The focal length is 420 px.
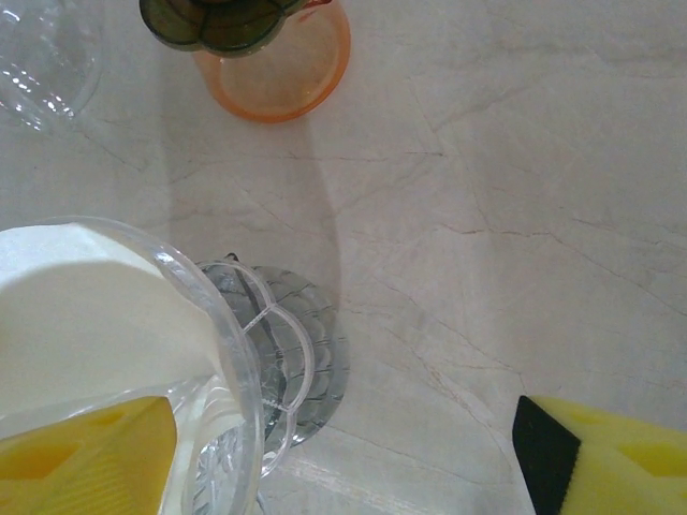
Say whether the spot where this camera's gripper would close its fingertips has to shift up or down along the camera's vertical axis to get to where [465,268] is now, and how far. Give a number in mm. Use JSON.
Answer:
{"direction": "up", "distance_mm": 29}

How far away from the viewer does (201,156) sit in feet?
0.971

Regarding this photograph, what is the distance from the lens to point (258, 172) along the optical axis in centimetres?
28.9

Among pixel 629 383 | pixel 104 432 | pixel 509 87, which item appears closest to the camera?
pixel 104 432

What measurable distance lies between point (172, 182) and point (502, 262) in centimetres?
22.9

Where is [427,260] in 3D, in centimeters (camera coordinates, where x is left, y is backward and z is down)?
(-5.6, -26.6, 0.1)

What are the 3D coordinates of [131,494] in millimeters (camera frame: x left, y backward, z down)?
(38, -76, 43)

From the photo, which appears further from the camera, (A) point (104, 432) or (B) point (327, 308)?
(B) point (327, 308)

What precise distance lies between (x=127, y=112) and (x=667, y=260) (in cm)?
37.1

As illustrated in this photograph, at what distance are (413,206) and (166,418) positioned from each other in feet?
0.691

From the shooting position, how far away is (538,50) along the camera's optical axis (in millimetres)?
270

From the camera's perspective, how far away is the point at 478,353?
0.255m

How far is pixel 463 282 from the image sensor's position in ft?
0.856

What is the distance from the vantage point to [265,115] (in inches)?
11.34

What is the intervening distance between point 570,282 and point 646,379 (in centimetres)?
6.8

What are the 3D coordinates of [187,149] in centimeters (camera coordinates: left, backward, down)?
(10.7, -29.8, -7.8)

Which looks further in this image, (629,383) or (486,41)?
(486,41)

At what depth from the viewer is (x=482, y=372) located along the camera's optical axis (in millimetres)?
253

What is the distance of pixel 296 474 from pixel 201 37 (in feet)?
0.829

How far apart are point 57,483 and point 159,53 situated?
1.067 feet

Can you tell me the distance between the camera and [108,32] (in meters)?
0.318

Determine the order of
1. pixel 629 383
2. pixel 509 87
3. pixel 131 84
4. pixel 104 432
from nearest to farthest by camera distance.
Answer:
pixel 104 432
pixel 629 383
pixel 509 87
pixel 131 84

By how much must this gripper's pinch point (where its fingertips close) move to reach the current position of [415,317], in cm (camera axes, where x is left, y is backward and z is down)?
(-4.7, -17.0, 0.1)

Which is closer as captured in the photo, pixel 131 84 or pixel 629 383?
pixel 629 383

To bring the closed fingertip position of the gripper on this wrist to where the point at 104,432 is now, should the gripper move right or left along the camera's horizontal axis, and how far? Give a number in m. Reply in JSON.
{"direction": "left", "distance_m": 0.042}

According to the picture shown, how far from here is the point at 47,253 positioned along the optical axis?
0.109 m

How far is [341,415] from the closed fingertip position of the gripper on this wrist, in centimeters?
18.1
